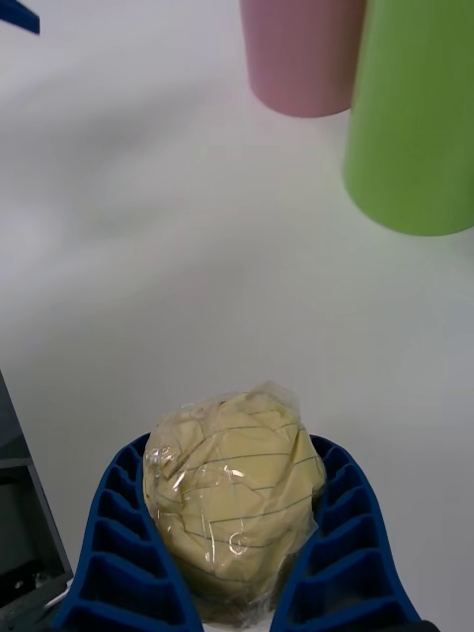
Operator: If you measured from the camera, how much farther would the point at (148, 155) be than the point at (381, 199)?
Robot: 9.2 centimetres
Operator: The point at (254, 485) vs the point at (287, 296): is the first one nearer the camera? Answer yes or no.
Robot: yes
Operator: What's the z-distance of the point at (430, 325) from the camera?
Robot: 31.9 centimetres
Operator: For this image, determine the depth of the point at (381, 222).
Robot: 35.4 centimetres
